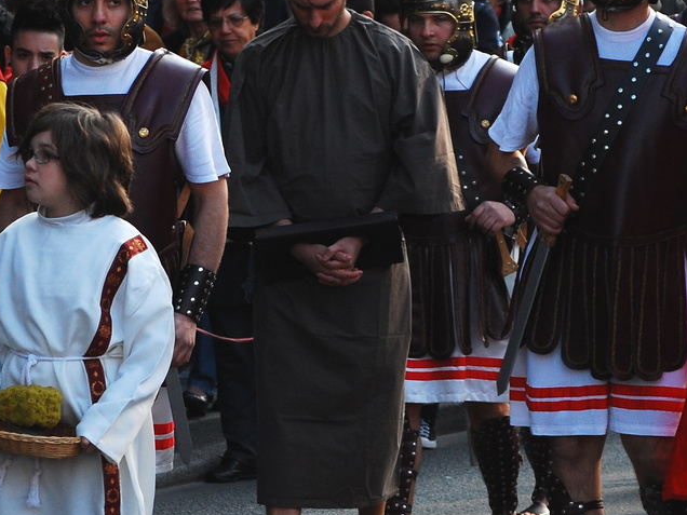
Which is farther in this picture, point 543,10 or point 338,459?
point 543,10

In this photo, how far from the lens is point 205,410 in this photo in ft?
63.2

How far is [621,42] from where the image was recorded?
11.7 meters

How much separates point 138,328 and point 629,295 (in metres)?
1.73

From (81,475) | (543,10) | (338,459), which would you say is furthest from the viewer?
(543,10)

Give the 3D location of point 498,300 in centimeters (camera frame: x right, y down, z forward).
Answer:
(53, 15, 1442)

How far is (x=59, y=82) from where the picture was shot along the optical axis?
12.5 meters

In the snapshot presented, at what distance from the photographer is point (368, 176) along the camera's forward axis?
42.3ft

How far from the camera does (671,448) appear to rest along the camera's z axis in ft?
38.4

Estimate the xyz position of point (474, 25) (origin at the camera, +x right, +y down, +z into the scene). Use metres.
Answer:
(0.48, -0.84, 15.34)

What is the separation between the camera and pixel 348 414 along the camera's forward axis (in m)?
12.9

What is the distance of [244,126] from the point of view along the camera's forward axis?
1302 cm

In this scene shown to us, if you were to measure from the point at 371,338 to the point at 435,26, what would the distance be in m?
1.83

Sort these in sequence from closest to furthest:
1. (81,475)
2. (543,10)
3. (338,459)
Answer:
(81,475)
(338,459)
(543,10)

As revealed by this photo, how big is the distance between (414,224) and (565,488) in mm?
2808

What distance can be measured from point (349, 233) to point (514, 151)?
78 cm

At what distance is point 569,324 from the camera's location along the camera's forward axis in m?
11.7

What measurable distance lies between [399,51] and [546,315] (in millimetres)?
1457

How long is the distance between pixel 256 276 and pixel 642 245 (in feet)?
6.00

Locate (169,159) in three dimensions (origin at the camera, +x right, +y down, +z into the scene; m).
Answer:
(-0.51, -0.29, 12.40)

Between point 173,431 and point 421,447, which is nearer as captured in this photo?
point 173,431

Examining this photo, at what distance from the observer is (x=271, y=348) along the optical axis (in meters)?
13.0
